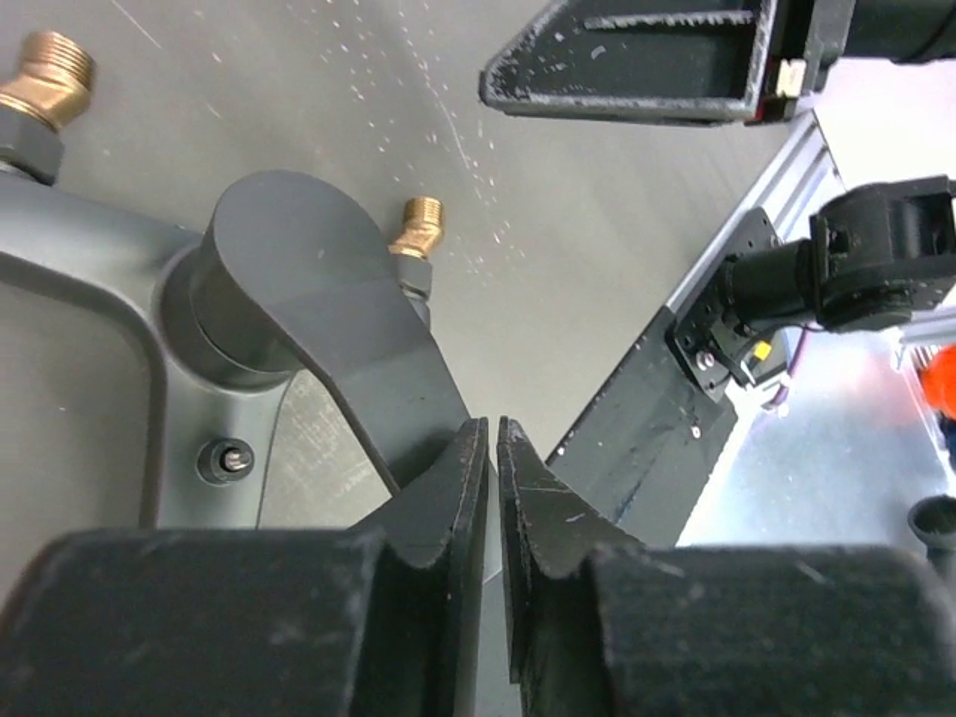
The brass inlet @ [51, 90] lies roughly 7.1in from the fingertips.
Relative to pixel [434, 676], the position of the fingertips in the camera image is higher.
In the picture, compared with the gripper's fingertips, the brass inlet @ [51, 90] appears higher.
